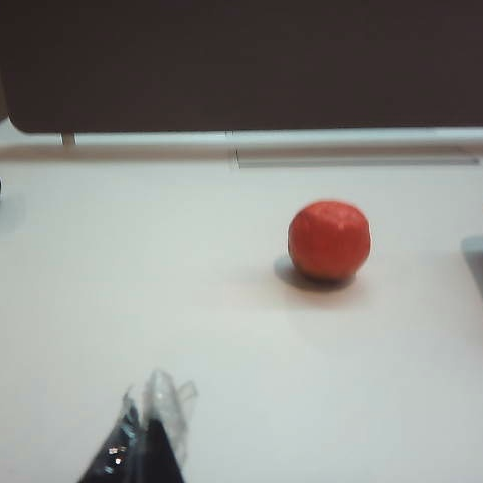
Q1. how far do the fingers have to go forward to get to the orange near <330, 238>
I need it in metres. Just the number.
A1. 0.285

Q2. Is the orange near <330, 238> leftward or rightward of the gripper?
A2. right

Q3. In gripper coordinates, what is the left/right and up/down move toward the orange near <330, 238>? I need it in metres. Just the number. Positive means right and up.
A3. 0.133, -0.110

